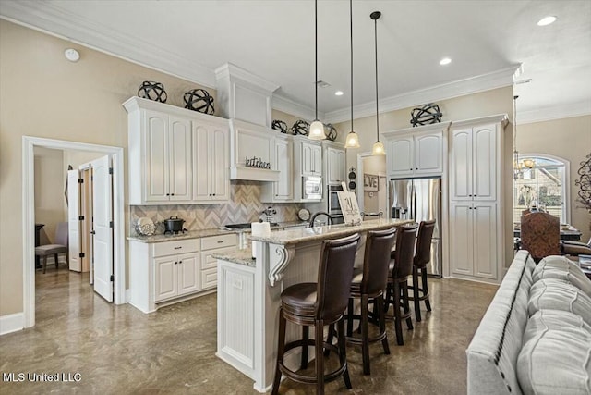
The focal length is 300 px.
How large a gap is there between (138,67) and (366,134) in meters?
4.39

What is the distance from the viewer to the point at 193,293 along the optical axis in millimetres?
4094

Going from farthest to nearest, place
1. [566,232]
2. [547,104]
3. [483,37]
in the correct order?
[547,104] > [566,232] > [483,37]

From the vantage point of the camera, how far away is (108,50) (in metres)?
3.72

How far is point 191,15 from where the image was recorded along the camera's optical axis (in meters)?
3.32

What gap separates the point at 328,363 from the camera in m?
2.49

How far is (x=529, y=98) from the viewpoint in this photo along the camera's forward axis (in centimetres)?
625

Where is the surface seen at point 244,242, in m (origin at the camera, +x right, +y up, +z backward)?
(-0.47, -0.42, -2.78)

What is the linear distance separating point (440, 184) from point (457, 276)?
1556mm

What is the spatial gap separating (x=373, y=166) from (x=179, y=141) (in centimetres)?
525

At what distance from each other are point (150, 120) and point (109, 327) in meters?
2.43

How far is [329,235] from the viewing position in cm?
229

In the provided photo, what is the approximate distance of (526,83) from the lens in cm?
546

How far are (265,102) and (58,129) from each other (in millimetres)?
2977

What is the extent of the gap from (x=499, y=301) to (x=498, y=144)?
4.10 m

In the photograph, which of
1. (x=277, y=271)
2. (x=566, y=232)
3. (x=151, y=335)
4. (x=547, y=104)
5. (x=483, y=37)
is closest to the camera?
(x=277, y=271)

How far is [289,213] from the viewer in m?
6.34

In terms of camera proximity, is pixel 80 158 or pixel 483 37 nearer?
pixel 483 37

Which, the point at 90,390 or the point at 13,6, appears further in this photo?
the point at 13,6

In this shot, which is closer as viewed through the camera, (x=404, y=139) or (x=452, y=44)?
(x=452, y=44)

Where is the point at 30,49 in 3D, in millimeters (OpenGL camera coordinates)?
(-2805, 1561, -3174)

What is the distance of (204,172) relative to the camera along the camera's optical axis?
4402 millimetres

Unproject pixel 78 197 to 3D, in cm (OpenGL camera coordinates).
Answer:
(-396, 0, -547)
